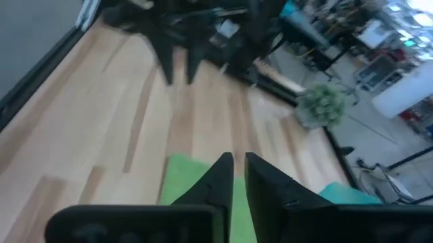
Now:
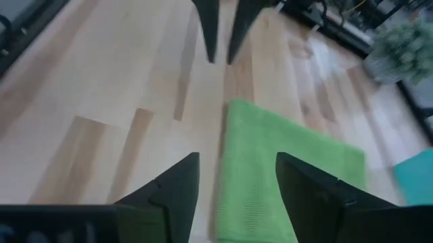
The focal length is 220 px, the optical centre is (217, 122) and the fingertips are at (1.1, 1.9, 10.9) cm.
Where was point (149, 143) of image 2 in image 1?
[101, 193]
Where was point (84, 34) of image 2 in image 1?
[55, 107]
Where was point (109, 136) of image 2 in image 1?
[68, 190]
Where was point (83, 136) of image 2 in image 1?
[47, 191]
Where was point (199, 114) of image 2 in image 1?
[144, 166]
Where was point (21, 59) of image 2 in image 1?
[4, 131]
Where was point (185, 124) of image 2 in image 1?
[132, 176]
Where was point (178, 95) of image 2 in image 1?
[127, 152]
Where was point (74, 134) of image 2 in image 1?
[40, 190]
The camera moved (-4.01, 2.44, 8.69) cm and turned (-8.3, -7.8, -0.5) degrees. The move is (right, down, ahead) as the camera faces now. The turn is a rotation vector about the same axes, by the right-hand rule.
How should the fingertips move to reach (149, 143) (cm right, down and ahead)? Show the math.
In image 1: (101, 193)
Lens distortion: small, but the shift is too small to rely on once the turn is undone
Depth ≈ 19.1 cm
Right of the camera = (x - centre x) × depth / focal length = (149 - 217) × 19.1 / 220 = -5.9 cm
Down from the camera = (y - centre y) × depth / focal length = (143 - 122) × 19.1 / 220 = 1.8 cm
From the fingertips = (right, down, depth) - fingertips = (-5.9, 1.8, 19.1) - (1.1, 1.9, 10.9) = (-7.0, -0.1, 8.2) cm
Between the fingers? no
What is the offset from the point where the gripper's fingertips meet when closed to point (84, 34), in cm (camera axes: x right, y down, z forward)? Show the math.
In image 1: (55, 107)
Lens distortion: small
Without the rotation = (55, 107) rotated by (8.3, 7.8, 0.5) degrees = (95, 76)
Parallax in y = 76 - 34 = 42 px
Pixels from centre = 76 - 122 = -46 px
Depth = (focal length × move down - pixels from centre × move ahead) / parallax = (220 × 2.44 - (-46) × 8.69) / 42 = (536.8 - (-399.74)) / 42 = 936.54 / 42 = 22.3 cm
Right of the camera ≈ -13.6 cm
Down from the camera ≈ -9.1 cm
From the fingertips = (right, down, depth) - fingertips = (-13.6, -9.1, 22.3) - (1.1, 1.9, 10.9) = (-14.7, -11.0, 11.4) cm
Between the fingers? no
